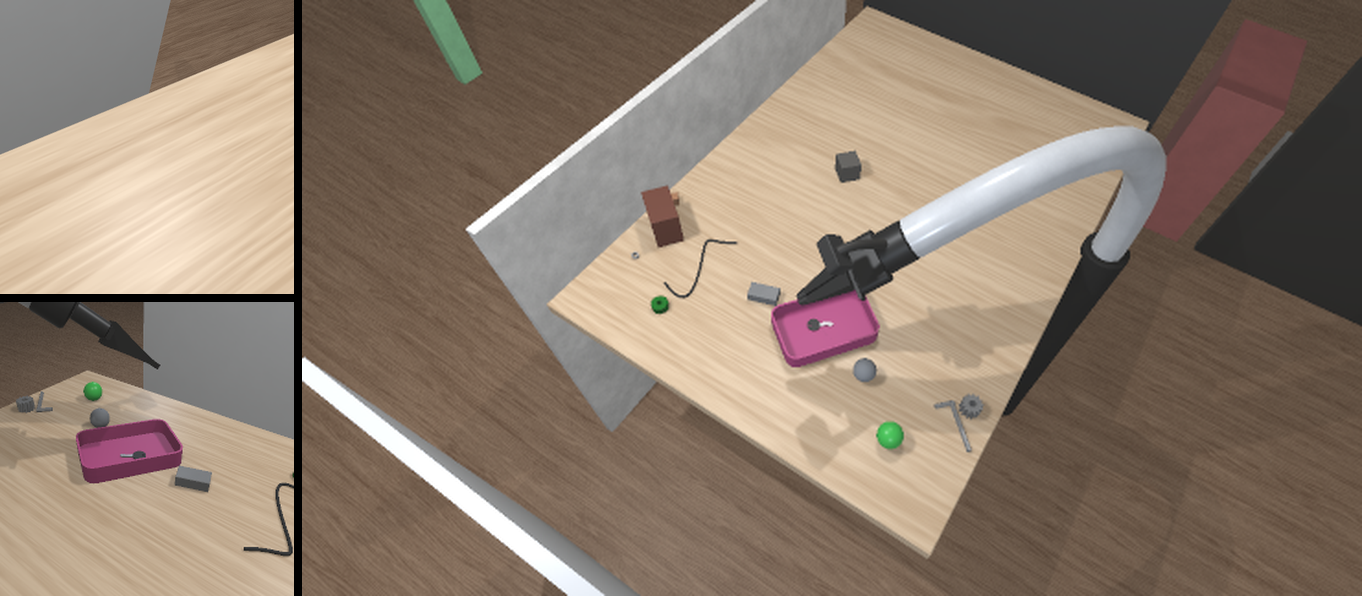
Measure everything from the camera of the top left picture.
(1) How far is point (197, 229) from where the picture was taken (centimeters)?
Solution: approx. 30.5 centimeters
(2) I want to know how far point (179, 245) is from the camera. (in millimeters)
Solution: approx. 296 millimeters
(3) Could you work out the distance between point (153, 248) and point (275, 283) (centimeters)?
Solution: approx. 8.3 centimeters
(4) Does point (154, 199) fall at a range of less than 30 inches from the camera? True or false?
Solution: true
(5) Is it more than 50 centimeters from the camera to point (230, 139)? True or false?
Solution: false
